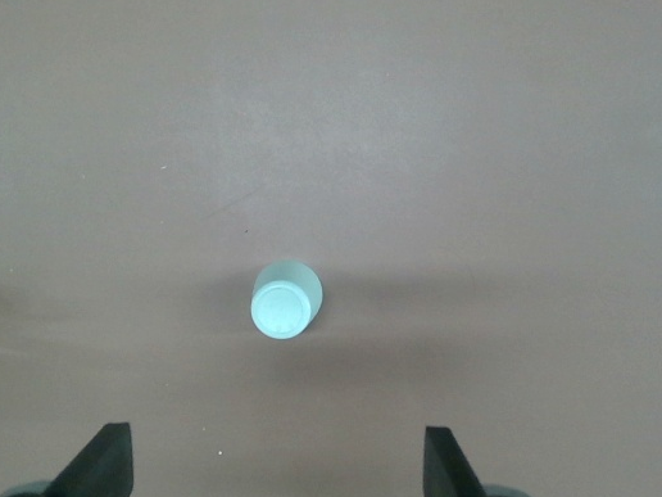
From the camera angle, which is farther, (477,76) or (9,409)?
(9,409)

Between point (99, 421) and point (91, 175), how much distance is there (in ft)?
0.92

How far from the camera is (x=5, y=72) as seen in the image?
0.52m

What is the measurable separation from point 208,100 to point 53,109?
16.9 cm

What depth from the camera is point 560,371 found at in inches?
21.78

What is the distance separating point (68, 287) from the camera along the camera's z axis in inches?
21.38

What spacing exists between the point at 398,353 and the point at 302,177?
0.721 ft

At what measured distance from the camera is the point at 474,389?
1.821 ft

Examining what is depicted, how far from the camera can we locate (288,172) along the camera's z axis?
0.53 metres

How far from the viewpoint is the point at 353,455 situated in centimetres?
56.3

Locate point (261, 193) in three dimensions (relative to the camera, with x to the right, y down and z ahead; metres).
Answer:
(-0.075, -0.059, 0.533)

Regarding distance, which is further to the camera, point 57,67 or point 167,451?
point 167,451

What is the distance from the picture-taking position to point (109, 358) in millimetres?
552

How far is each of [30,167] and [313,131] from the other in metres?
0.31

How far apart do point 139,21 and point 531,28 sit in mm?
407

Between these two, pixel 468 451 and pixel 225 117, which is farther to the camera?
pixel 468 451

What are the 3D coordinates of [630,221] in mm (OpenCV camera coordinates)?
(319, -29, 536)

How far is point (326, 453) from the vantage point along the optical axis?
22.16 inches

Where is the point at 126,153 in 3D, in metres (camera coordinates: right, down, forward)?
(-0.220, -0.102, 0.528)

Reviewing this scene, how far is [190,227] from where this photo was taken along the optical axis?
53.7 cm

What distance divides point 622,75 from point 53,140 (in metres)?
0.60
